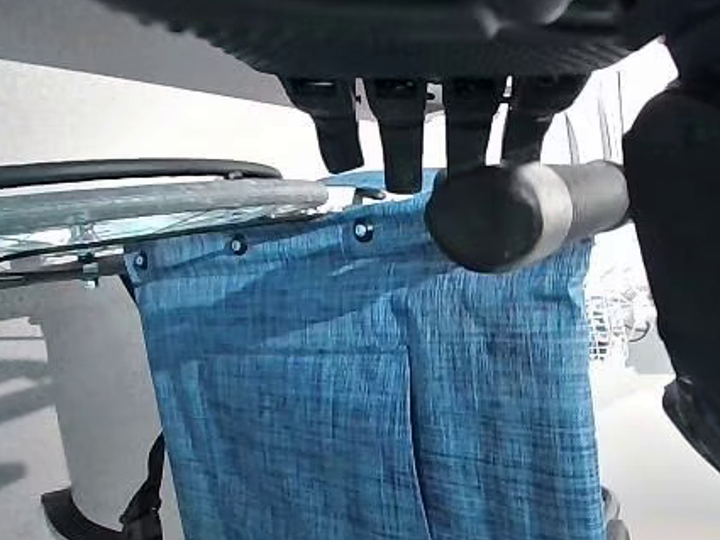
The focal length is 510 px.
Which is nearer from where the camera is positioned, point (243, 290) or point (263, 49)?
point (263, 49)

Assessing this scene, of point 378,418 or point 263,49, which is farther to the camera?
point 378,418

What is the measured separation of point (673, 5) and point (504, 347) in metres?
0.24

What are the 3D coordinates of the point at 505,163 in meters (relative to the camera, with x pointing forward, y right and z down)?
(0.136, 0.040, -0.029)

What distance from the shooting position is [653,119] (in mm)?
60

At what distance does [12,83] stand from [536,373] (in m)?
0.68

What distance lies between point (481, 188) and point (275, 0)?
9.2cm

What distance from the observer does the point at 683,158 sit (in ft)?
0.19

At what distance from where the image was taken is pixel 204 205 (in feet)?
0.96

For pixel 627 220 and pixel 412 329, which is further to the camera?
pixel 412 329

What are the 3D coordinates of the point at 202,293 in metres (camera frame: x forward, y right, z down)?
(0.433, -0.121, 0.018)

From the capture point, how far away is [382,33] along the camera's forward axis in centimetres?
6.4

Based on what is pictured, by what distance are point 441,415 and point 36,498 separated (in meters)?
0.65

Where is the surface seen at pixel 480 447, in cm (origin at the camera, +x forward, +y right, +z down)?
(28.4, 6.7, 10.0)

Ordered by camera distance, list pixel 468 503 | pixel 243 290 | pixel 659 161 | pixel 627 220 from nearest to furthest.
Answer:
pixel 659 161, pixel 627 220, pixel 468 503, pixel 243 290

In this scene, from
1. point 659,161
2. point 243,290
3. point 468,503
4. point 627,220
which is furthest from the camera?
point 243,290

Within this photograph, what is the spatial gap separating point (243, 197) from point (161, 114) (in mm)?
567

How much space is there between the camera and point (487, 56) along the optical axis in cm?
6.9

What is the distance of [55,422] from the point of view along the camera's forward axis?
74.0 centimetres

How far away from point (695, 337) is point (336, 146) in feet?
0.33

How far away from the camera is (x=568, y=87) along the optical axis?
0.10 metres

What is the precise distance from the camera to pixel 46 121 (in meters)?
0.69

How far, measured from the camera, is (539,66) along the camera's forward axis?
0.235 ft
